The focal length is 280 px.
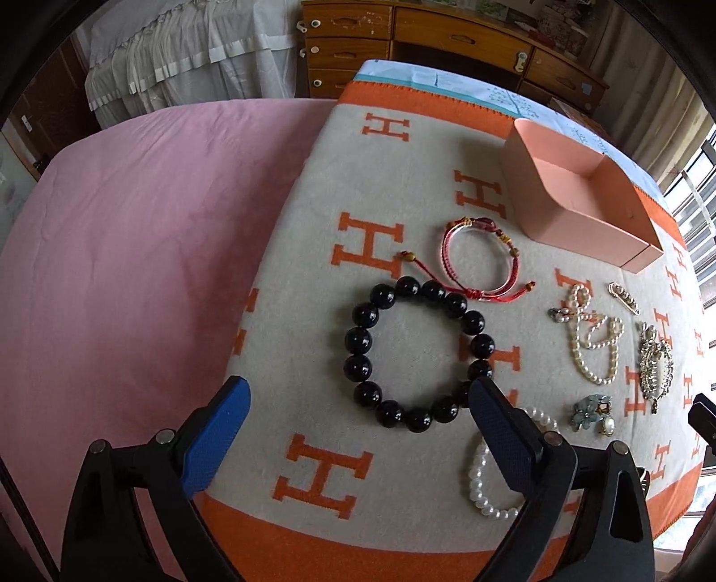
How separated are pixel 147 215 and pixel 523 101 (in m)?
0.662

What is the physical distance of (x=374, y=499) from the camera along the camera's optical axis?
0.412ft

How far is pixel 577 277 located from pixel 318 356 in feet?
0.702

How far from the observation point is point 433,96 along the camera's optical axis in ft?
0.874

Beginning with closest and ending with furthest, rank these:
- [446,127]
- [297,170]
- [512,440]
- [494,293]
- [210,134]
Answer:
1. [512,440]
2. [494,293]
3. [446,127]
4. [297,170]
5. [210,134]

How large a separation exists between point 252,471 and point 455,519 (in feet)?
0.405

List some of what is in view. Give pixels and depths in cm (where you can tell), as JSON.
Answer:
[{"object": "blue flower brooch", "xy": [590, 413]}, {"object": "black bead bracelet", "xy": [418, 353]}, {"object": "red cord bracelet", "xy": [479, 264]}, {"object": "pink bedsheet", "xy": [134, 250], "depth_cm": 33.2}]

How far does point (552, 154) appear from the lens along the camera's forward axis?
0.698ft

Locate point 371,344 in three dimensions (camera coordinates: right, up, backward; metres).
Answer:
(0.008, -0.023, -0.153)

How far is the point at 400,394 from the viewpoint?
14.8 cm

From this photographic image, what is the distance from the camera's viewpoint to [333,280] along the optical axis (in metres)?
0.172

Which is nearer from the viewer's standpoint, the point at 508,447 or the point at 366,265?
the point at 508,447

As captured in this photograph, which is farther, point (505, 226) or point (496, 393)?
point (505, 226)

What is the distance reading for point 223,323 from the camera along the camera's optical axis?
0.968 feet

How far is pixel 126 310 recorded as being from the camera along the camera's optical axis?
0.973 feet

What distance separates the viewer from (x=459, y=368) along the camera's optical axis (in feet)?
0.500

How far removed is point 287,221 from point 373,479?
17.7 cm

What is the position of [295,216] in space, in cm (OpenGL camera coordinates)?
(-4.4, 6.3, -19.0)
